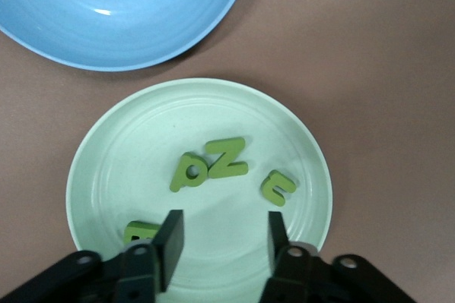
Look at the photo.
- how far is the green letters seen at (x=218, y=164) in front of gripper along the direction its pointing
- 6.5cm ahead.
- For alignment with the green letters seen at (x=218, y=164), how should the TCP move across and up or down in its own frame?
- Shift 0.9cm left and 2.6cm up.
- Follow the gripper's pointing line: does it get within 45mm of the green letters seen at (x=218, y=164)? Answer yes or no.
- Yes
